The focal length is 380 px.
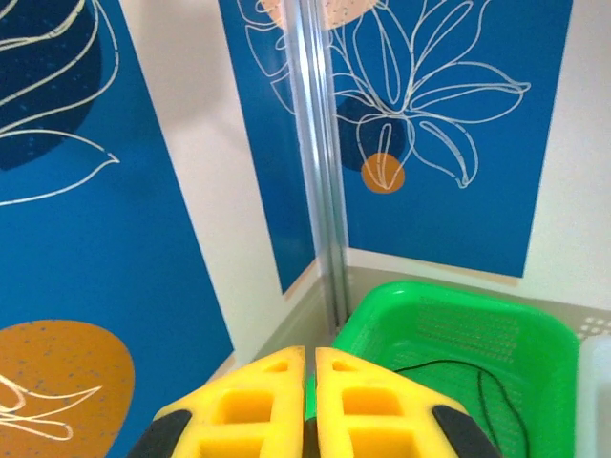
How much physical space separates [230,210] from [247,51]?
0.17 meters

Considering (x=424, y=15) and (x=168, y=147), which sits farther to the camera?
(x=424, y=15)

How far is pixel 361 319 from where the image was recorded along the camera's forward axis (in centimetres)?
51.0

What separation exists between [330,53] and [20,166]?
36.7 centimetres

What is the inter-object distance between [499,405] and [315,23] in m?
0.53

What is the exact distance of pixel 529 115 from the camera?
0.40 m

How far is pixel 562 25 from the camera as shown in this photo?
0.35 metres

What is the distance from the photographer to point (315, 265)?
0.60 meters

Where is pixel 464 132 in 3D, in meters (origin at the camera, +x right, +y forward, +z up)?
(0.186, 0.439, 0.113)

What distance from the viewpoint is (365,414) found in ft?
0.24

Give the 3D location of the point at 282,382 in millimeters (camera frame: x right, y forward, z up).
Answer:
(-5, 74, -30)

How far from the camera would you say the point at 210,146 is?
1.220ft

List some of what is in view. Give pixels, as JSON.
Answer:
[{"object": "thin black cable", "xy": [480, 386]}]

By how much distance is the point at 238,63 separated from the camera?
389 mm

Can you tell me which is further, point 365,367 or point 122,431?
point 122,431

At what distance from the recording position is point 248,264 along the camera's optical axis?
45.2 centimetres

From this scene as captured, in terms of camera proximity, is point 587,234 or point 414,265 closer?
point 587,234

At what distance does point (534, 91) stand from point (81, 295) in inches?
18.17
